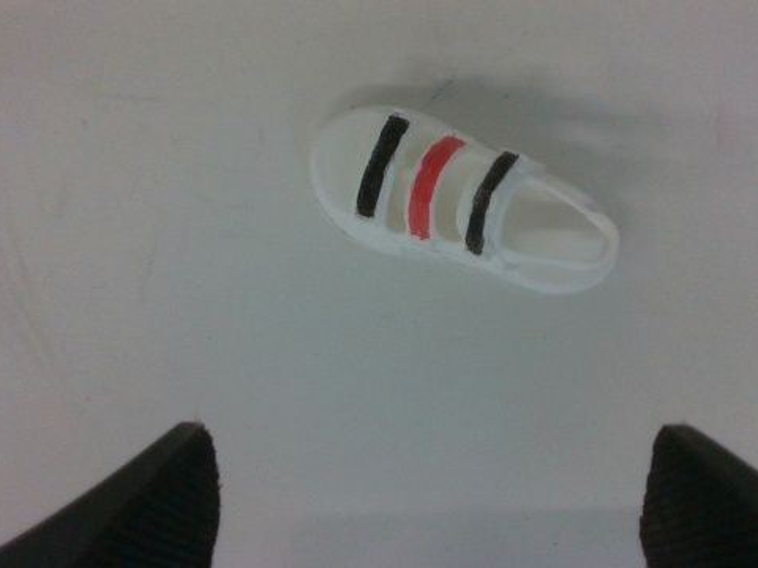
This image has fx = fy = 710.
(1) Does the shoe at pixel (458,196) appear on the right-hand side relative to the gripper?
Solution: Yes
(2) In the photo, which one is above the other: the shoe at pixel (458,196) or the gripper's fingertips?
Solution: The shoe at pixel (458,196)
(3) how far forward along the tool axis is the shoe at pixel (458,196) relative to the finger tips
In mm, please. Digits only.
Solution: 152
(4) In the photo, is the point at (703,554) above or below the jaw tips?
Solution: Below
